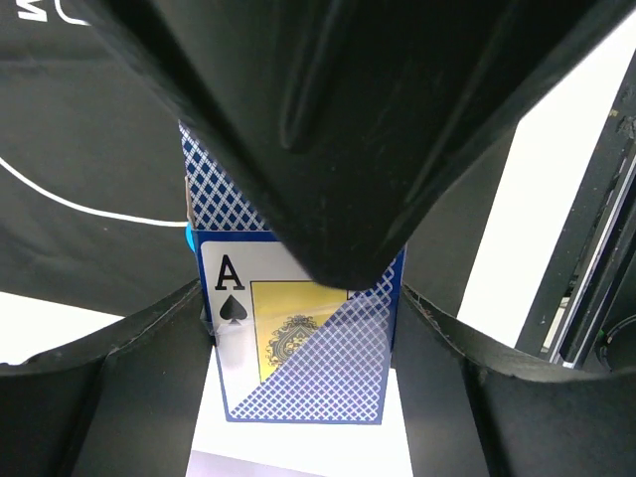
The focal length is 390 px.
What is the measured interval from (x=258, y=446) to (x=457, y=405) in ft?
1.382

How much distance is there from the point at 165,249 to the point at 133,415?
29.4 centimetres

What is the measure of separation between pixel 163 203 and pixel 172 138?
5.7 centimetres

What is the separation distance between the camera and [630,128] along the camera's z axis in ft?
0.899

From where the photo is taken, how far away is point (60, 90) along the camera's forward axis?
0.311 metres

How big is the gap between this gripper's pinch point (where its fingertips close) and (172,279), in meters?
0.252

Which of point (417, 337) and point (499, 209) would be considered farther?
point (499, 209)

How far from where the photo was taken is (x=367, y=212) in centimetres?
6.4

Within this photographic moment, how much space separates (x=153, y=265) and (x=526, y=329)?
0.341 metres

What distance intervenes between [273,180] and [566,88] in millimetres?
292

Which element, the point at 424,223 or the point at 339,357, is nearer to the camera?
the point at 339,357

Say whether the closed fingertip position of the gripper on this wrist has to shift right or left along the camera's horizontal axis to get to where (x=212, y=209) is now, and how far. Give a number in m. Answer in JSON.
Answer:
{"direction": "left", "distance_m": 0.025}

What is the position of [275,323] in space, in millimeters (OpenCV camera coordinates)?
(-13, 27, 130)

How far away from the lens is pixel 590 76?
0.860 ft

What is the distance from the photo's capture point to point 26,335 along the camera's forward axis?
419mm

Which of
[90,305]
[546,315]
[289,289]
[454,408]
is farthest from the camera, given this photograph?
[90,305]

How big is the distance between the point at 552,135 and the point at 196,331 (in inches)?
11.08

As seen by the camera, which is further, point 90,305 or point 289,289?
point 90,305

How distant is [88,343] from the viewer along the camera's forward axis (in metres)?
0.083

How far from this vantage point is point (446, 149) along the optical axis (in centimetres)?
5.5

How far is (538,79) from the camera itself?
0.148 feet

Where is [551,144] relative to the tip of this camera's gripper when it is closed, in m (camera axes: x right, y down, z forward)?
(0.176, -0.089, 0.132)

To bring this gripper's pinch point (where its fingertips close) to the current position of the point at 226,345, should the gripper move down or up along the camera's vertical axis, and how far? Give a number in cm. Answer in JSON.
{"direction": "down", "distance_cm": 1.8}

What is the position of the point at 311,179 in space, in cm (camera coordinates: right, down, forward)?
(-0.1, -1.0, 5.9)

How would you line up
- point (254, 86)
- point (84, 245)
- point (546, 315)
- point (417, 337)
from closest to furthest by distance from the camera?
point (254, 86), point (417, 337), point (546, 315), point (84, 245)

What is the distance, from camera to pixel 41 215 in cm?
35.8

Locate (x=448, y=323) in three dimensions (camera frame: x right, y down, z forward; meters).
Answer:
(0.034, 0.021, 0.099)
